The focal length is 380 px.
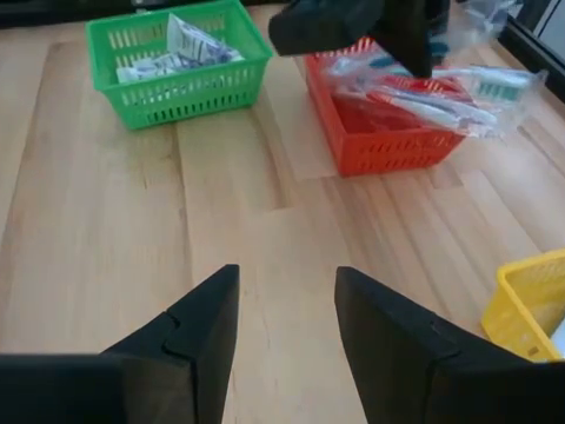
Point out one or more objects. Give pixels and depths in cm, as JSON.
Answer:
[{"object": "packet", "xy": [451, 94], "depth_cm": 30.6}]

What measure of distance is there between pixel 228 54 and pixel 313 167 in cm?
13.5

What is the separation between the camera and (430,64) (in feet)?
0.85

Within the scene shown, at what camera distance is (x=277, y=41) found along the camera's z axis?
0.680 ft

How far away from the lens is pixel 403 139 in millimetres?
295

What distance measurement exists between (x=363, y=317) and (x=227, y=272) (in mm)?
35

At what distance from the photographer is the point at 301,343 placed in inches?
9.46

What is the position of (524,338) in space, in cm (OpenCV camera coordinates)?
(13.0, 6.8, 21.2)

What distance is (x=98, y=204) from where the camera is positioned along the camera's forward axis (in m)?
0.29

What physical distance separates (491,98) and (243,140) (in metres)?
0.20

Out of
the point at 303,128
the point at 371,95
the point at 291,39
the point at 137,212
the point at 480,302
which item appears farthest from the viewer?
the point at 303,128

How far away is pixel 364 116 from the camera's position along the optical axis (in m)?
0.34

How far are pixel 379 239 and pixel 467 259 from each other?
64 mm

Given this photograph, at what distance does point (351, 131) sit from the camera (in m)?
0.34

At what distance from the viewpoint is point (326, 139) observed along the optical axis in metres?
0.35

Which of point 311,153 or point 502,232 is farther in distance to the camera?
point 311,153

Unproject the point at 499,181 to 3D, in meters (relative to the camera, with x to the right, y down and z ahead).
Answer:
(0.183, -0.025, 0.333)

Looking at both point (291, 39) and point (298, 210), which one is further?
point (298, 210)
